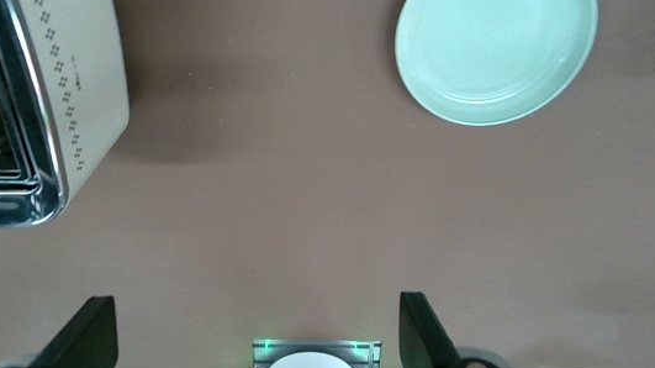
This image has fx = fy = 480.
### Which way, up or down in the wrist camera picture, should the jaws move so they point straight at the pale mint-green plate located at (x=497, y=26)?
Up.

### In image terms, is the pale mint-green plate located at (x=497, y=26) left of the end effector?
No.

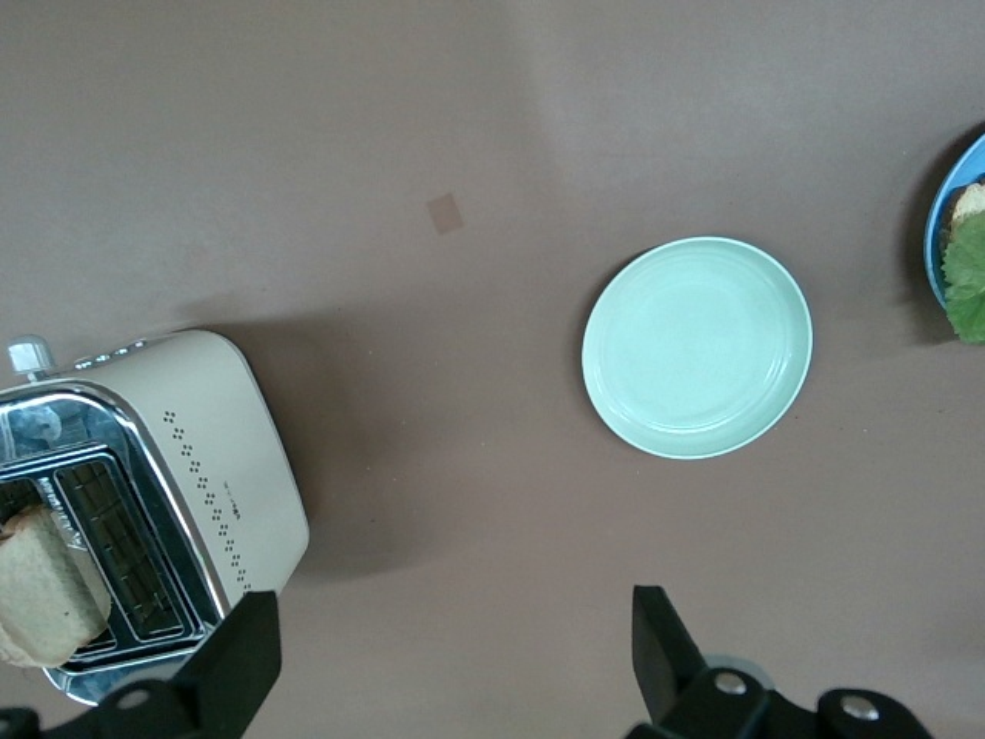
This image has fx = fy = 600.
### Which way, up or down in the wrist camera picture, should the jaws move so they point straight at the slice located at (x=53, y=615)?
Down.

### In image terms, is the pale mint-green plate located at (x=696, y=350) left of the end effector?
No.

